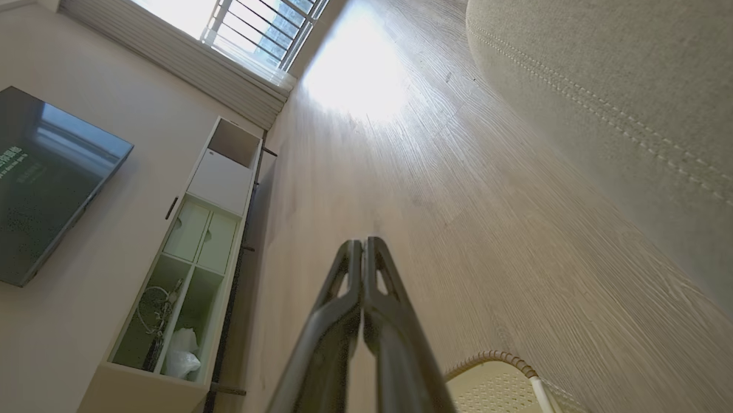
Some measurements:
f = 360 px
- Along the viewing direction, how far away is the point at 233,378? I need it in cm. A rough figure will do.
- 156 cm
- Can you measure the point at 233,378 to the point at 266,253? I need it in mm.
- 607 mm
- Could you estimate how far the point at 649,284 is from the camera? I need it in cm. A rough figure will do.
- 46 cm
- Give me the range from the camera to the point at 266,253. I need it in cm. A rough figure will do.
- 193 cm
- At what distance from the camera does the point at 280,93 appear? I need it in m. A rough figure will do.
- 3.53 m
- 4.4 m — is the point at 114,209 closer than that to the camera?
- Yes
